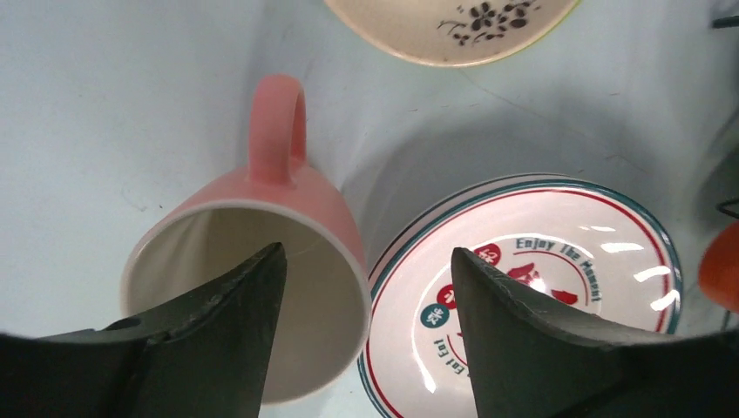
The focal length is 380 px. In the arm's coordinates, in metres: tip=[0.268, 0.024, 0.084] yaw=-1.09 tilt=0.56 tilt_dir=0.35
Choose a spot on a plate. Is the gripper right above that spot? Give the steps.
Plate: pixel (560, 231)
Going straight down, the gripper lands at: (366, 254)
Offset right in the image ≈ 0.120 m
Offset up in the image ≈ -0.017 m (as if seen from straight overhead; perspective puts the point's pixel above the landing spot)
Image right, in the arm's axes = (cos(yaw), sin(yaw)) = (cos(-1.09), sin(-1.09)) = (0.462, -0.887)
Image up, in the arm's axes = (-sin(yaw), cos(yaw)) = (0.887, 0.462)
Move = offset right × image right + offset up × image up = 0.120 × (0.462, -0.887) + (-0.017) × (0.887, 0.462) = (0.040, -0.114) m
New position = tip + move = (0.268, 0.024) + (0.040, -0.114) = (0.308, -0.090) m
Length of the move = √(0.040² + (-0.114)²) = 0.121 m
Lined up (within 0.02 m)? 0.121 ≥ 0.02, so no
